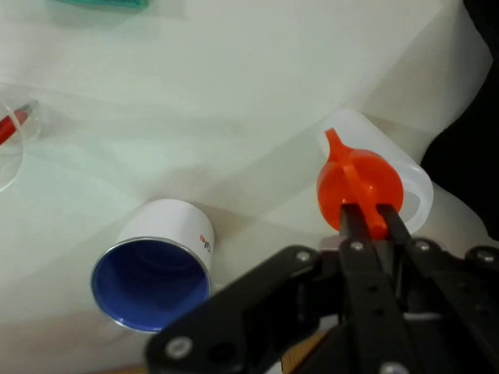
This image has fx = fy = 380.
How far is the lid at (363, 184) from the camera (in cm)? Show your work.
Real size: about 4.2 cm
Endpoints: (318, 178), (404, 190)
Apparent size = sqrt((404 - 318)^2 + (190 - 178)^2) = 87 px
Depth = focal length * real size / apparent size = 380 * 4.2 / 87 = 18.3 cm
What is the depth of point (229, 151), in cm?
37.5
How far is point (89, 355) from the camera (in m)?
0.45
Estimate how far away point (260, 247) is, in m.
0.42
